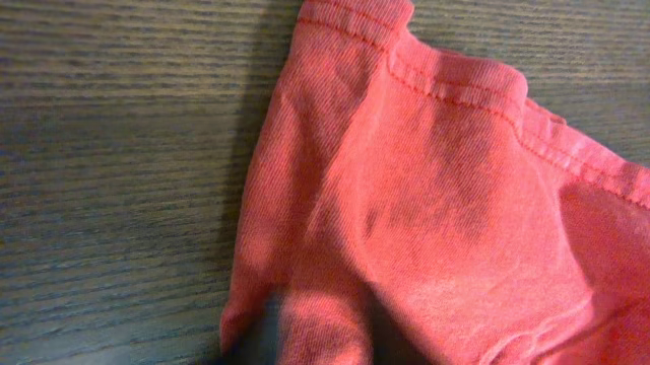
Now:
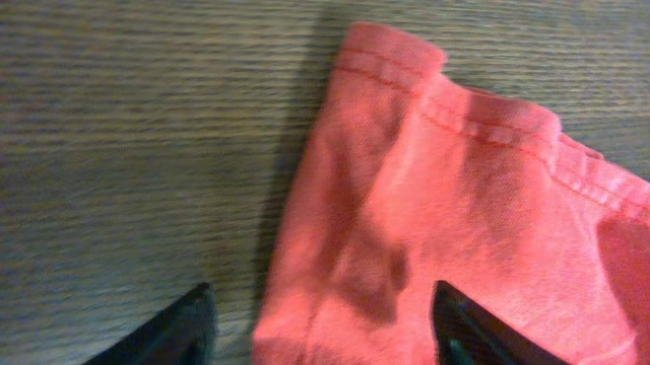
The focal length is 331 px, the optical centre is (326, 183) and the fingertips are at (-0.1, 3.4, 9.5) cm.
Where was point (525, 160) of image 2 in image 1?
[494, 121]
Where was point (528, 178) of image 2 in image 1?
[497, 140]
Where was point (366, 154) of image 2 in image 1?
[331, 112]
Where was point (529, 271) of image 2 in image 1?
[497, 233]
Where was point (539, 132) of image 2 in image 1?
[508, 92]
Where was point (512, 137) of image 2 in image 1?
[481, 97]
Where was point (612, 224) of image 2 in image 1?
[574, 188]
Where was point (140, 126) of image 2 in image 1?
[81, 80]
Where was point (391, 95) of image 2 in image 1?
[357, 49]
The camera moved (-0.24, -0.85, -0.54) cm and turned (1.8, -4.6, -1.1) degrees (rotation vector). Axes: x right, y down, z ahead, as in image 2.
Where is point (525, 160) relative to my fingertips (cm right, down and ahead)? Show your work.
Same point in image 1: (494, 121)
Lens distortion: small
With the camera's turn undone = (494, 121) rotated by (-1.8, 4.6, 1.1) degrees = (529, 133)
Parallax in y = 133 - 160 = -27 px
Pixels from centre = 133 - 183 = -50 px
Depth = (focal length * move down - pixels from centre * move ahead) / parallax = (331 * (-0.85) - (-50) * (-0.54)) / (-27) = (-281.35 - 27) / (-27) = -308.35 / (-27) = 11.4 cm
Right of the camera = (x - centre x) * depth / focal length = (525 - 326) * 11.4 / 331 = 6.9 cm
Down from the camera = (y - centre y) * depth / focal length = (160 - 183) * 11.4 / 331 = -0.8 cm
Offset = (right, down, depth) - fingertips = (6.9, -0.8, 11.4) - (-0.1, 3.4, 9.5) = (7.0, -4.2, 1.9) cm
Between the fingers? no
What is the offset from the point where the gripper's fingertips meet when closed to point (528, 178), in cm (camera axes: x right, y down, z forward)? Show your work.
Same point in image 1: (497, 140)
Lens distortion: small
With the camera's turn undone = (497, 140) rotated by (-1.8, 4.6, 1.1) degrees = (532, 152)
Parallax in y = 152 - 178 = -26 px
Pixels from centre = 152 - 183 = -31 px
Depth = (focal length * move down - pixels from centre * move ahead) / parallax = (331 * (-0.85) - (-31) * (-0.54)) / (-26) = (-281.35 - 16.74) / (-26) = -298.09 / (-26) = 11.5 cm
Right of the camera = (x - centre x) * depth / focal length = (528 - 326) * 11.5 / 331 = 7.0 cm
Down from the camera = (y - centre y) * depth / focal length = (178 - 183) * 11.5 / 331 = -0.2 cm
Offset = (right, down, depth) - fingertips = (7.0, -0.2, 11.5) - (-0.1, 3.4, 9.5) = (7.1, -3.6, 2.0) cm
Between the fingers? no
